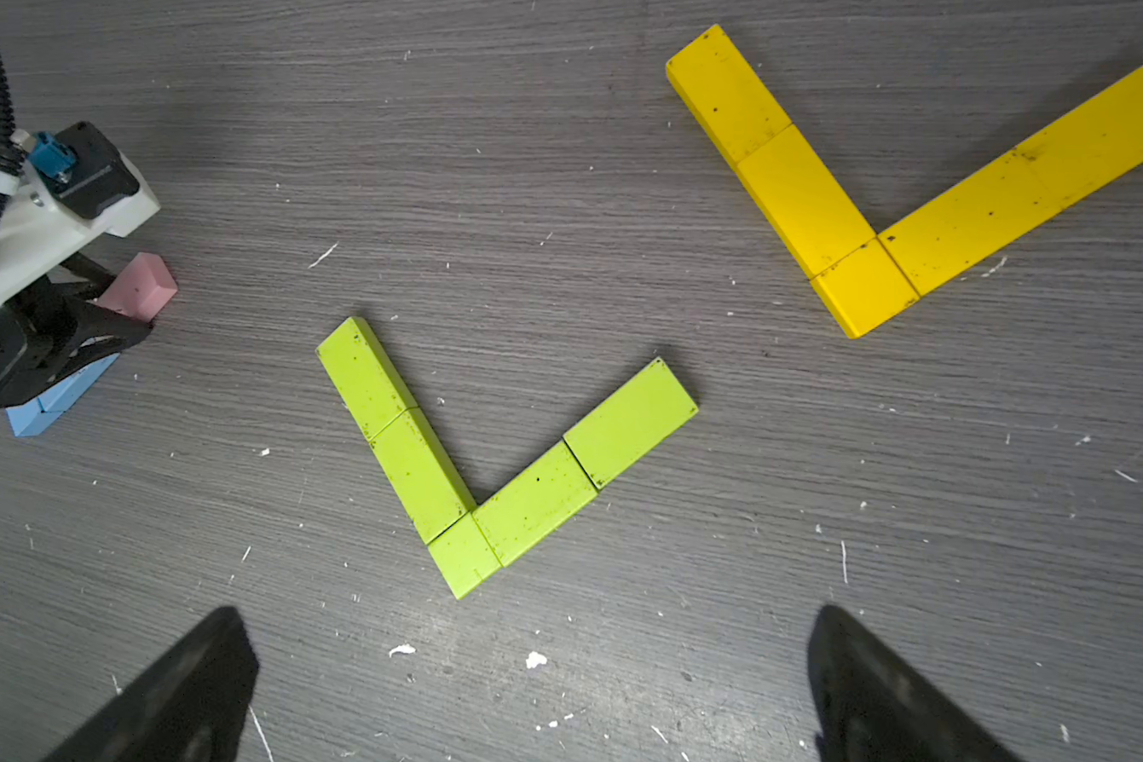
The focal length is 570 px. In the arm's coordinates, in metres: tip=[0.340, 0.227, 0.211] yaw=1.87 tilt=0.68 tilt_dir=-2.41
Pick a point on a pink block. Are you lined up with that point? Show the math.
Pink block: at (143, 289)
Spot straight below the gripper: (675, 476)
Offset right in the picture ≈ -0.334 m
Offset up in the picture ≈ 0.098 m
Picture right, in the arm's axes = (cos(yaw), sin(yaw)) = (cos(1.87), sin(1.87)) = (-0.295, 0.956)
Picture up, in the arm's axes = (-sin(yaw), cos(yaw)) = (-0.956, -0.295)
Move = offset right × picture right + offset up × picture up = -0.334 × (-0.295, 0.956) + 0.098 × (-0.956, -0.295) = (0.005, -0.348) m
Target = tip + move = (0.340, 0.227) + (0.005, -0.348) = (0.345, -0.121) m
Distance to move = √(0.005² + (-0.348)²) = 0.348 m
Lined up (within 0.02 m)? 0.348 ≥ 0.02, so no
